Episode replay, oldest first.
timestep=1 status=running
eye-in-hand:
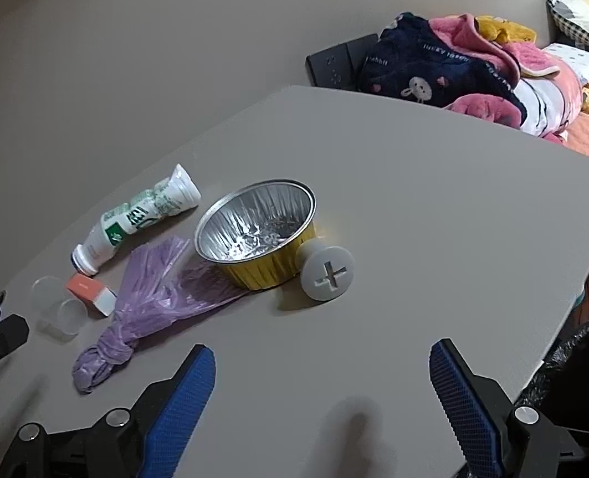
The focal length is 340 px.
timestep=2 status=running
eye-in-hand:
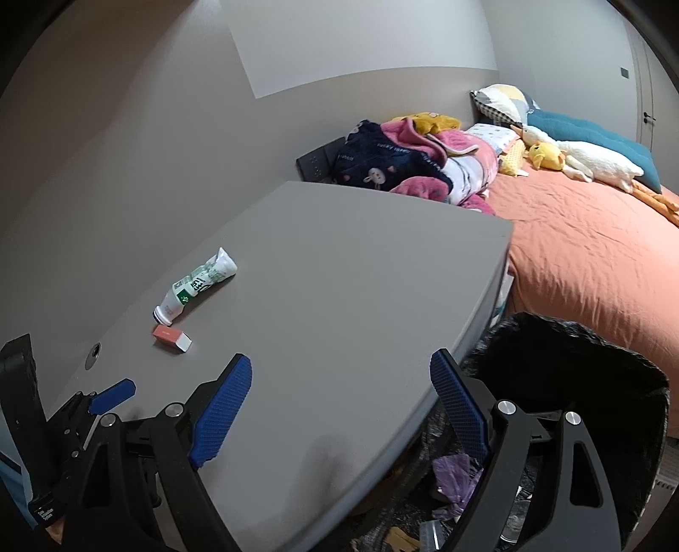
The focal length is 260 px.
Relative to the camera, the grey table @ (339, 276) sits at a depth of 0.295 metres.
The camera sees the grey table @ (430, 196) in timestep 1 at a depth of 0.230 metres.
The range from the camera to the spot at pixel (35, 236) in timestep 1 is 0.396 metres.
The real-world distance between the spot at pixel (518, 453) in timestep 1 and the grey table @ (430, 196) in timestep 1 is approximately 0.199 metres.
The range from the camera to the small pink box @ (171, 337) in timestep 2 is 0.269 metres.
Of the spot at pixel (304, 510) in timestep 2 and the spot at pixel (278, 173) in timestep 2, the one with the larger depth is the spot at pixel (278, 173) in timestep 2.
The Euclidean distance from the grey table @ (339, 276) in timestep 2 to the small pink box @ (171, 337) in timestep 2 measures 0.222 metres.
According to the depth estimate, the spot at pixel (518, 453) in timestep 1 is 0.055 metres from the camera.
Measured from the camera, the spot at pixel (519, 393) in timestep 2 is 0.337 metres away.
